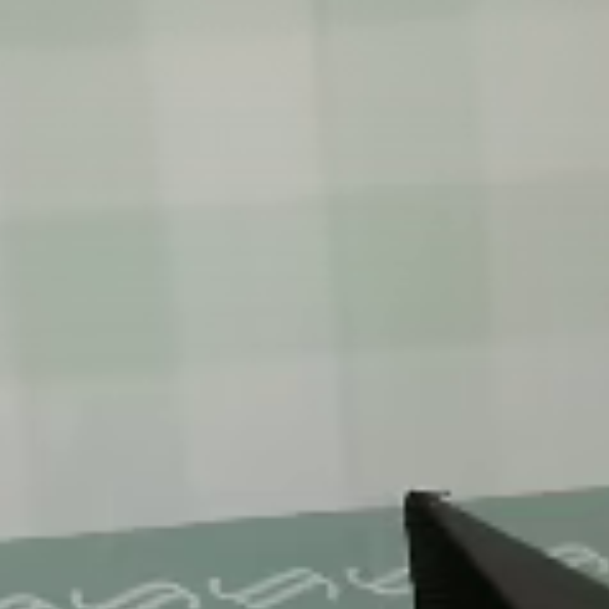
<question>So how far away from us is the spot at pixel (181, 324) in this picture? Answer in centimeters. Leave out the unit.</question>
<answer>29.7</answer>
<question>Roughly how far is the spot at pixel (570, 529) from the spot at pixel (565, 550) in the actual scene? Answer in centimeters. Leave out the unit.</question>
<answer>0.5</answer>
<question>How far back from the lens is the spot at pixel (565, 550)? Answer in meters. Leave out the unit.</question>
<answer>0.318</answer>
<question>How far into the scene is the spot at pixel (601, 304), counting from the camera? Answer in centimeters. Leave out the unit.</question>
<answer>31.3</answer>
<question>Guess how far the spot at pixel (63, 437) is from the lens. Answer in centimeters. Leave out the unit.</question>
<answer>29.5</answer>
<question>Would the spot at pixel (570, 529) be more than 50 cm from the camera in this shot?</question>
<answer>No.</answer>
